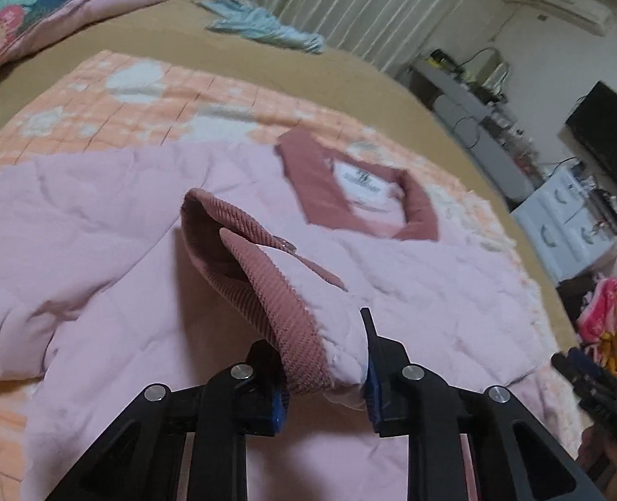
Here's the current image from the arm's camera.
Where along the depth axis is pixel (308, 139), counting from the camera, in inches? 12.8
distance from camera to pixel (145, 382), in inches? 4.6
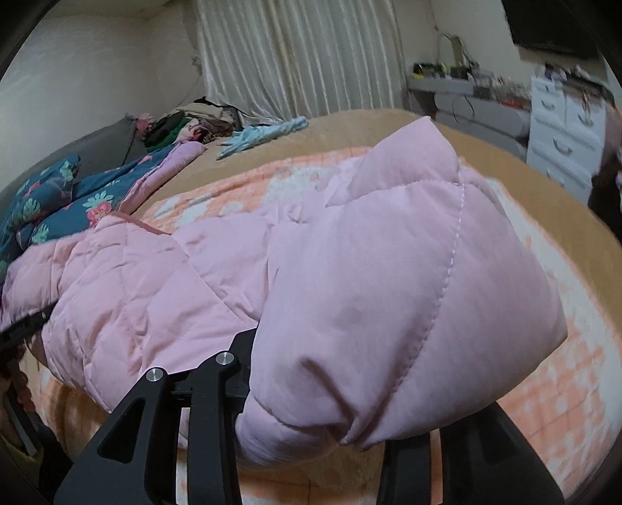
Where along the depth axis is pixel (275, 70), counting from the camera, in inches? 79.1
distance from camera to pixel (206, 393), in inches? 2.3
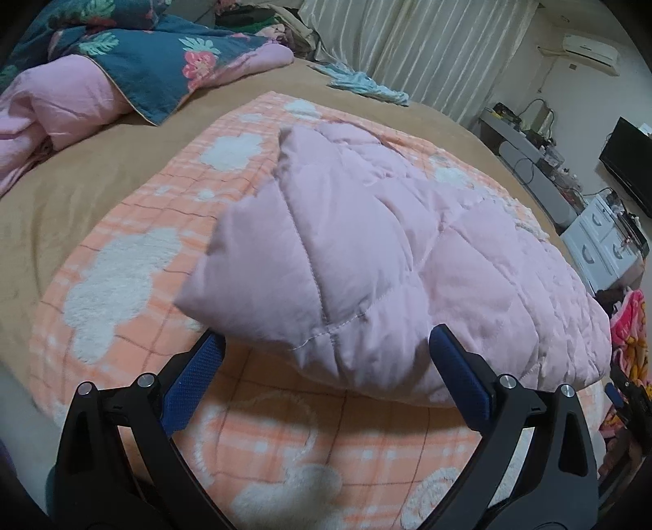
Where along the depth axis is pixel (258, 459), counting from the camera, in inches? 5.1
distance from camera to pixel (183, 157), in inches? 12.6
